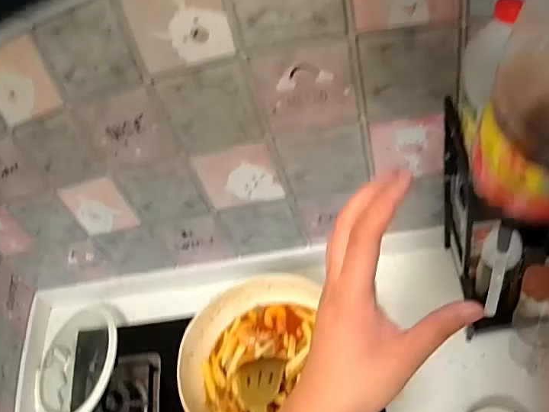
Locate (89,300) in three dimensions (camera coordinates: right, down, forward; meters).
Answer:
(-0.472, 0.213, 1.075)

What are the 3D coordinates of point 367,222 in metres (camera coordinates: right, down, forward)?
(0.055, 0.010, 0.274)

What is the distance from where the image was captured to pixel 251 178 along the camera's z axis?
31.69 inches

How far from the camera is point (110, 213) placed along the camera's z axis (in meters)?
0.884

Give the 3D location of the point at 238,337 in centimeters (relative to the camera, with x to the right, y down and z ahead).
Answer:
(-7.2, 22.3, 80.5)

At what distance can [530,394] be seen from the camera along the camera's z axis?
0.655 metres

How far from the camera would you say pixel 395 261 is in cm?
91.5

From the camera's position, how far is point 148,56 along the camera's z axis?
0.623 metres

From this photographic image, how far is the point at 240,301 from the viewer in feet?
2.712

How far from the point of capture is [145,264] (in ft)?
3.354

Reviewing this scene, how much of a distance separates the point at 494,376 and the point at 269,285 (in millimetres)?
429

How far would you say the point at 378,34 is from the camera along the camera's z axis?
0.590 m

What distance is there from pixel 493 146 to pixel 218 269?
799 millimetres

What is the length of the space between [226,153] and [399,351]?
1.785 feet

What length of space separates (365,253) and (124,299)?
2.923 feet

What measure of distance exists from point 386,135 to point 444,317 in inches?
19.27

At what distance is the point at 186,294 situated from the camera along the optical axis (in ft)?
3.405
